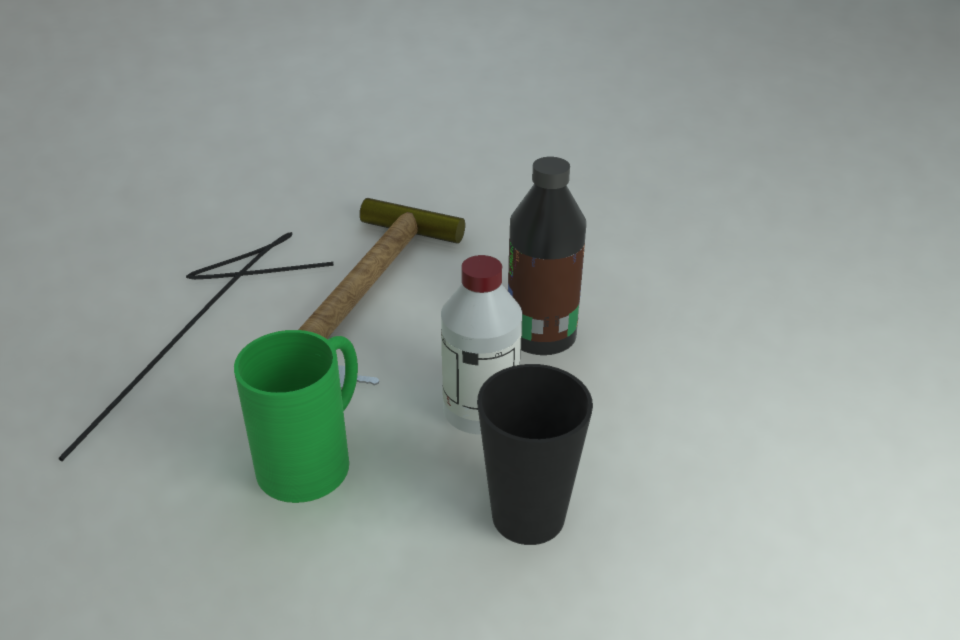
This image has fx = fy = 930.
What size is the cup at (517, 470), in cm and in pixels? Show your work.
Physical size ≈ 12.5 cm
Endpoints: (502, 535), (544, 365)
Size in the image = √((544 - 502)² + (535 - 365)²) = 175 px
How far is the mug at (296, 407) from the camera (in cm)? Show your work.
Physical size ≈ 12.6 cm
Endpoints: (296, 330), (296, 502)
Size in the image = 502 - 330 = 172 px
Distance from the camera = focal length × physical size / size in the image = 930 × 12.6 / 172 = 68.1 cm
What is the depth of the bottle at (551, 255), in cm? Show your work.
Physical size ≈ 6.1 cm
Endpoints: (509, 253), (583, 258)
Size in the image = √((583 - 509)² + (258 - 253)²) = 74 px
Distance from the camera = focal length × physical size / size in the image = 930 × 6.1 / 74 = 76.7 cm
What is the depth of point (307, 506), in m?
0.680
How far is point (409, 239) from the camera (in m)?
0.945
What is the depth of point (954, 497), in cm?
69.0
